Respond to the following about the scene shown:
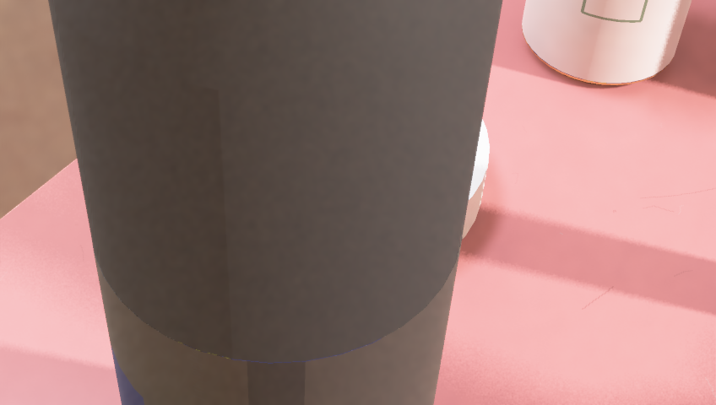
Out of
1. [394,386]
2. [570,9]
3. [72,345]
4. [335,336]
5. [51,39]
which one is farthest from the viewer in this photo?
[51,39]

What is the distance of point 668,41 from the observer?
0.54 meters

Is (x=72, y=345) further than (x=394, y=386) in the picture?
Yes

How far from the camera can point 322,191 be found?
0.707 feet

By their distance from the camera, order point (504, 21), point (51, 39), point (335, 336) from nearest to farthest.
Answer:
point (335, 336)
point (504, 21)
point (51, 39)

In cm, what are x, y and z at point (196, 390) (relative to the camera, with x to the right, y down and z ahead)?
(-3.6, 4.2, 26.7)

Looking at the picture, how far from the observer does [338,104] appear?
0.20m

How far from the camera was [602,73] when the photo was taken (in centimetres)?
54.2

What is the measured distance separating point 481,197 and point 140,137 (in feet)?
0.97

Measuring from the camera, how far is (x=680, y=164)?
51.9 centimetres

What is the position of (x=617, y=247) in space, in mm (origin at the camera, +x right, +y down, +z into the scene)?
(106, 18, 485)

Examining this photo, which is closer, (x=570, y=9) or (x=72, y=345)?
(x=72, y=345)

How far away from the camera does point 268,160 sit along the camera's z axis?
20.8 cm

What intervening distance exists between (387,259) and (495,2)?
2.22 inches

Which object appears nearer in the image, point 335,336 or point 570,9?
point 335,336

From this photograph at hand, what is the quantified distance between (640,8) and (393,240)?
0.32 metres

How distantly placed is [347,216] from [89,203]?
0.06 metres

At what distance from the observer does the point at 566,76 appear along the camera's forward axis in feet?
1.81

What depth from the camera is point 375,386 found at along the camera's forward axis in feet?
0.89

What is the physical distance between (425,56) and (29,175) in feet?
2.78

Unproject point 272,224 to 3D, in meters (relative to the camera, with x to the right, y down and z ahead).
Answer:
(-0.016, 0.004, 0.220)

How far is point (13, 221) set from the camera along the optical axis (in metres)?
0.48

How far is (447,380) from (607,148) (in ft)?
0.48
